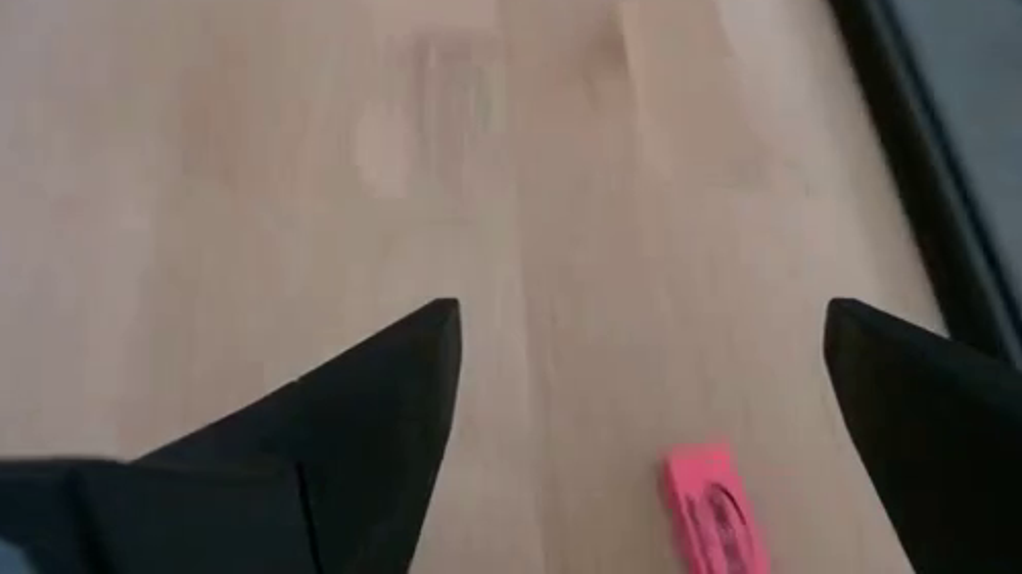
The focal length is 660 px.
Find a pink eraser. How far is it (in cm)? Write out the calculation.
Position in the image: (718, 534)
Endpoints: (675, 528), (746, 501)
Apparent size = sqrt((746 - 675)**2 + (528 - 501)**2) = 76 px
Actual size ~ 2.0 cm
Distance from the camera = focal length * actual size / apparent size = 660 * 2.0 / 76 = 17.4 cm
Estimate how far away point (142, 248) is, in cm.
15.5
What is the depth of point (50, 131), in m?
0.16
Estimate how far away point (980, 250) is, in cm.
24.0
